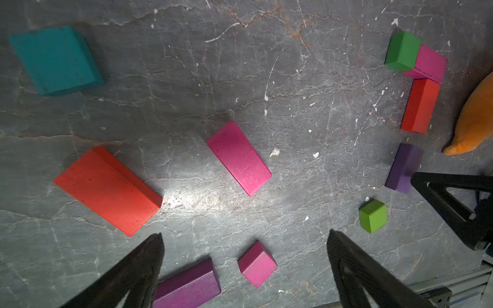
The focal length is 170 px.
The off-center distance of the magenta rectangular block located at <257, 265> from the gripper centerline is 12 millimetres to the right.
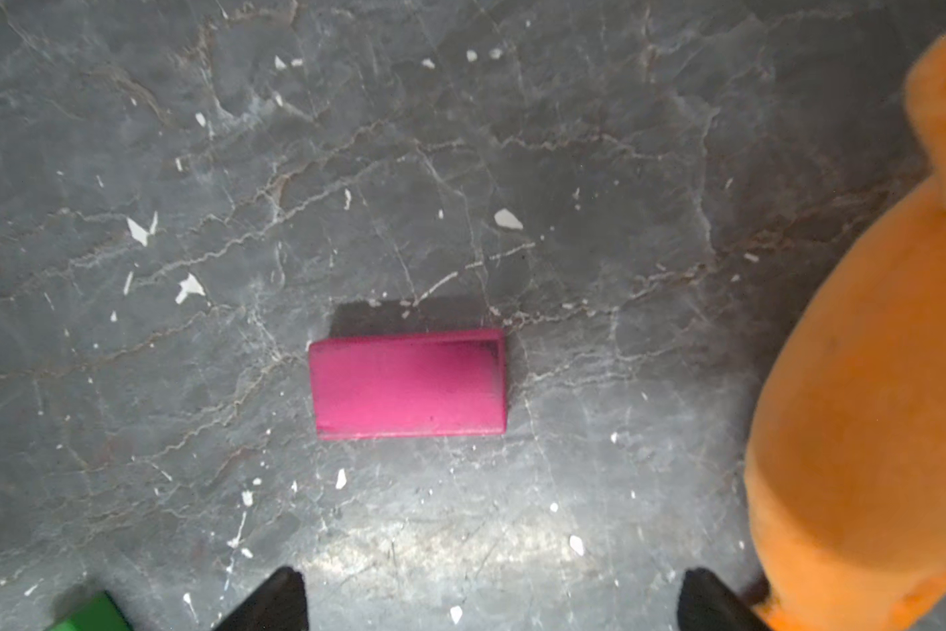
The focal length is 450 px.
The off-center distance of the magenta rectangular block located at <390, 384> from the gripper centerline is 35 millimetres to the left.
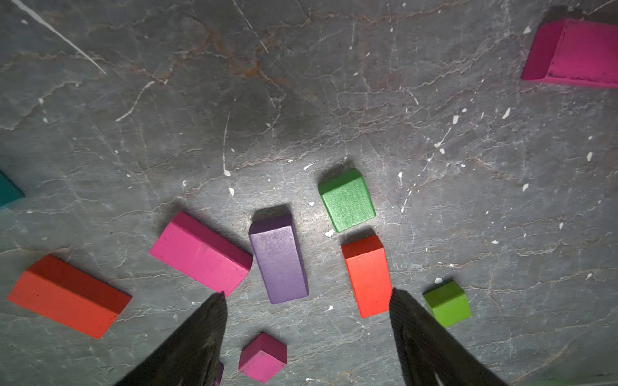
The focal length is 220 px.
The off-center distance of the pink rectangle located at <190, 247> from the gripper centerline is 76 millimetres to the left.
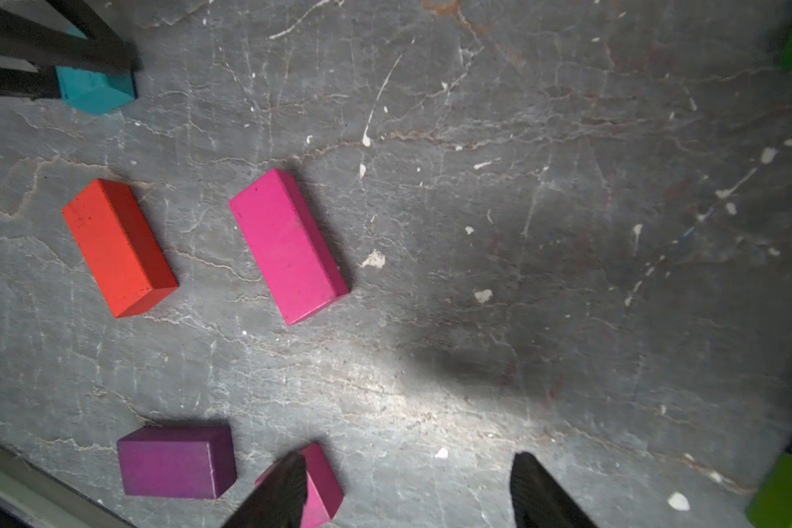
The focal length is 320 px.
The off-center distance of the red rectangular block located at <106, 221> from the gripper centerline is 156 millimetres to the left.
